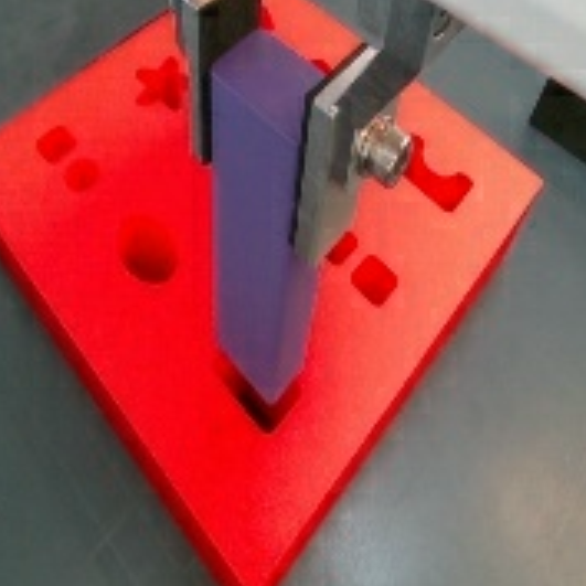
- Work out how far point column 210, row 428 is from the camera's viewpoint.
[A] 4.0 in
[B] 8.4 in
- B
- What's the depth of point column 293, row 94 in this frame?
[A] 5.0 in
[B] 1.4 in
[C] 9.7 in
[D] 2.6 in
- A
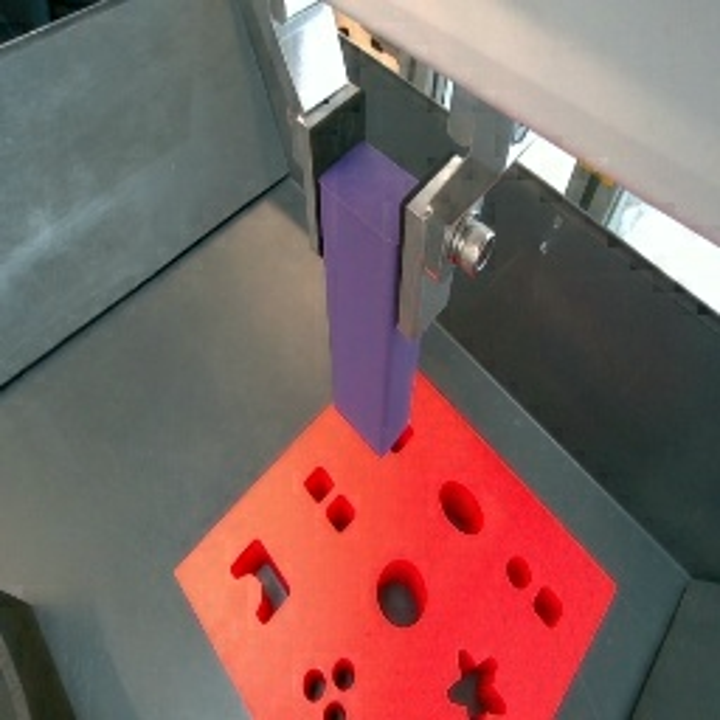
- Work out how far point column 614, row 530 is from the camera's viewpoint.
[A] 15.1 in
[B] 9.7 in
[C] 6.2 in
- A
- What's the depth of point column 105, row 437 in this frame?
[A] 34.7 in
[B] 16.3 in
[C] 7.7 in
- B
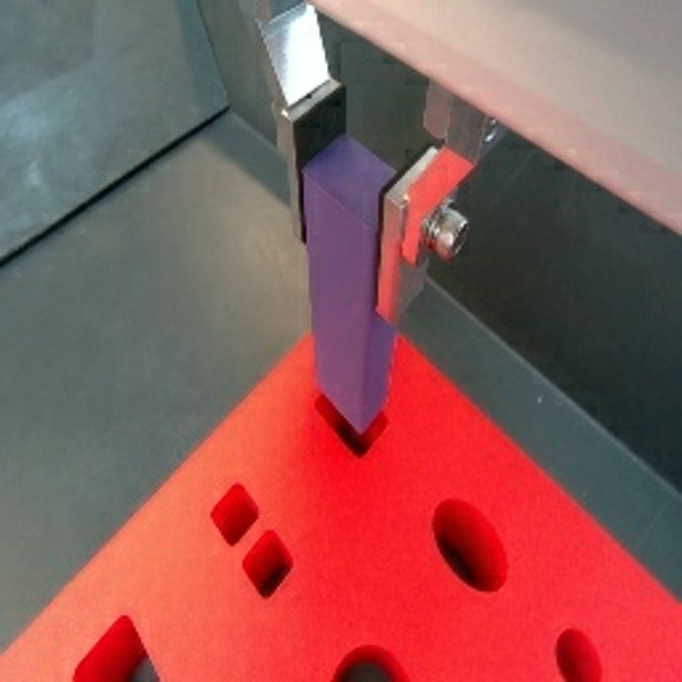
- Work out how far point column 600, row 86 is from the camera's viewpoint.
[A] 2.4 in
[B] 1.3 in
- A
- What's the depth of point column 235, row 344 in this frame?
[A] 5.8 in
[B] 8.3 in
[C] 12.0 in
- C
